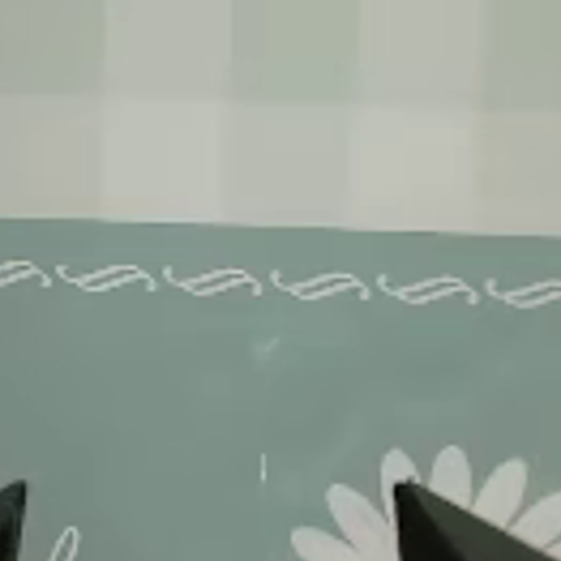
0.2 m — is the spot at pixel [370, 36] closer than that to the camera?
No.
Range to the spot at pixel [297, 70], in m?
~0.323 m.
how about the spot at pixel [413, 19], is it farther than 0.4 m from the camera
No.
i need the depth for the spot at pixel [507, 490]
In m, please.
~0.346 m.
How far is it from the spot at pixel [370, 36] over to the spot at pixel [297, 70], in m?
~0.026 m.
What's the z-distance of the spot at pixel [173, 490] from the camera, in m?
~0.337 m.
Report the depth value at the spot at pixel [327, 211]. In m, please.
~0.330 m.
